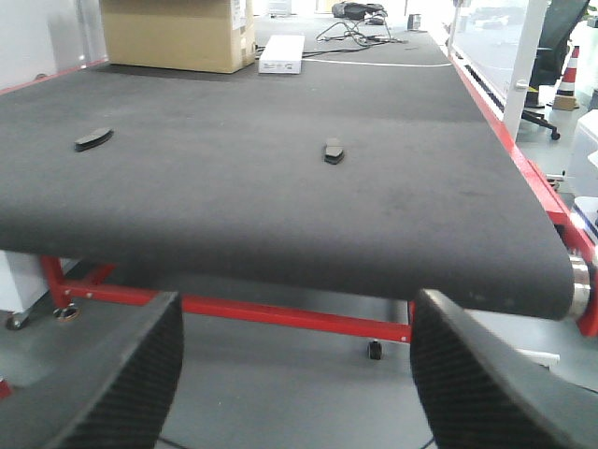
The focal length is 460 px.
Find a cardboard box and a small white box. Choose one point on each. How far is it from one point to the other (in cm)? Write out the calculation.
Cardboard box: at (177, 34), depth ≈ 153.7 cm
Small white box: at (282, 55), depth ≈ 164.2 cm
Difference in the image plane ≈ 34.4 cm
Depth difference = 164.2 - 153.7 = 10.5 cm
Total distance = √(difference in the image plane² + depth difference²) = √(34.4² + 10.5²) = 36.0 cm
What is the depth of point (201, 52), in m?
1.549
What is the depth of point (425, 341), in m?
0.109
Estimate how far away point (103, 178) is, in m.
0.784
